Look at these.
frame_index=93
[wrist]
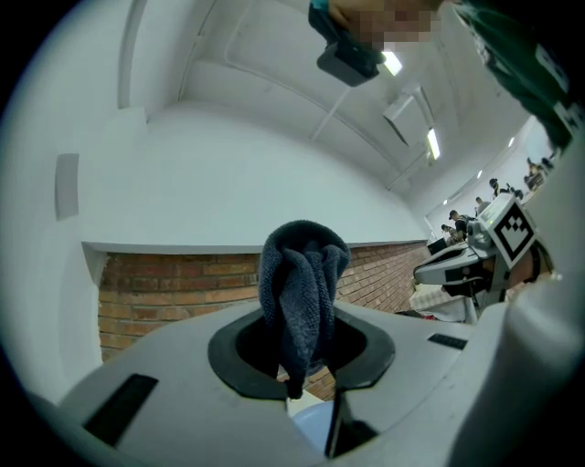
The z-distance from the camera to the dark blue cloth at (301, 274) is 0.3 ft.
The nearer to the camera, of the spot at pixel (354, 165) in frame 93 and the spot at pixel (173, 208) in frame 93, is the spot at pixel (173, 208) in frame 93.
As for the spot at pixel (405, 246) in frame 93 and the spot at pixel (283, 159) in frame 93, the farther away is the spot at pixel (405, 246) in frame 93.
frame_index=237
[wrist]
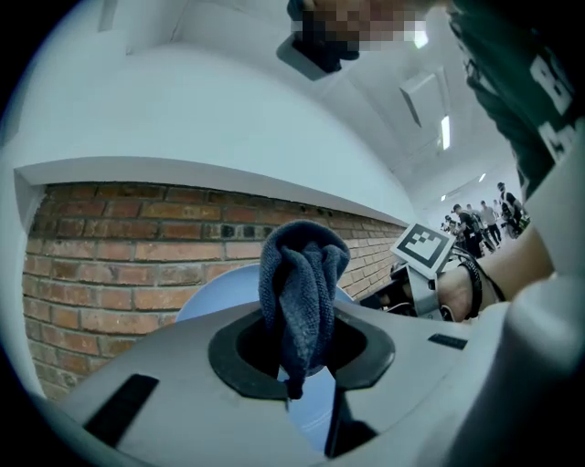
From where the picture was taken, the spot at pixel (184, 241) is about 1.0 ft away.
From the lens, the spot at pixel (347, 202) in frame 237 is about 2.0 ft away.
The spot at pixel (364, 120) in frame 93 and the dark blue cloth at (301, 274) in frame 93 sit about 8.5 ft from each other.
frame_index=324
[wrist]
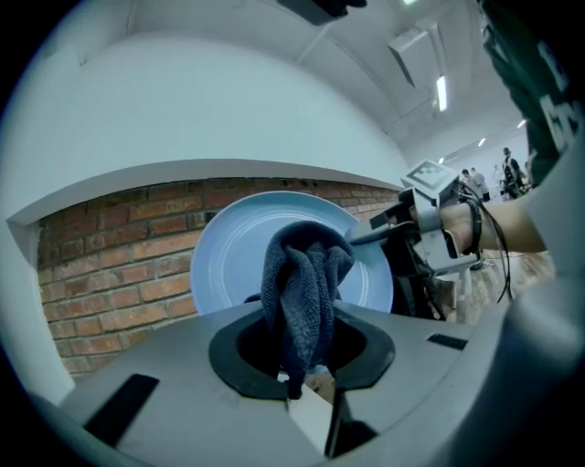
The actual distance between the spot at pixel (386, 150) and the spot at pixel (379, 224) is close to 6.5 ft.
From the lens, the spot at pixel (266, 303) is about 0.3 ft away.
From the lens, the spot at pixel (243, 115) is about 1.2 ft away.
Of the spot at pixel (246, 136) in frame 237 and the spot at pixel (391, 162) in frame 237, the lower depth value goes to the spot at pixel (246, 136) in frame 237.
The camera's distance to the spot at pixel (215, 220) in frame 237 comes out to 1.2 ft.
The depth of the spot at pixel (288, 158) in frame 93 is 3.5 ft.
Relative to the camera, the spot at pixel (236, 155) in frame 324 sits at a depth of 1.1 ft.
